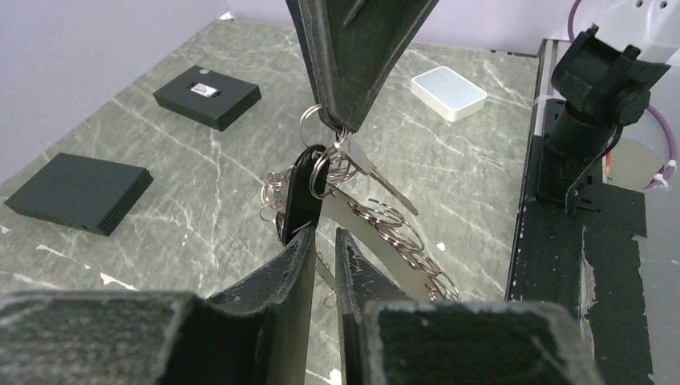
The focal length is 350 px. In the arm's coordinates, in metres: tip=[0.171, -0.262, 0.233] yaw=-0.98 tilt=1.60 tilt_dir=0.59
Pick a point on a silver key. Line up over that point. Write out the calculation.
Silver key: pixel (350, 147)
Going straight down, the gripper lands at: (324, 235)
Offset right in the image ≈ 0.014 m
Offset up in the image ≈ 0.019 m
Image right, in the arm's axes = (cos(yaw), sin(yaw)) = (cos(-0.98), sin(-0.98)) = (0.557, -0.830)
Image up, in the arm's axes = (-sin(yaw), cos(yaw)) = (0.830, 0.557)
Move = offset right · image right + offset up · image up = 0.014 · (0.557, -0.830) + 0.019 · (0.830, 0.557) = (0.024, -0.001) m
Target = tip + move = (0.171, -0.262) + (0.024, -0.001) = (0.195, -0.263) m
Length of the move = √(0.024² + (-0.001)²) = 0.024 m
Already lined up (within 0.02 m)? 0.024 ≥ 0.02, so no
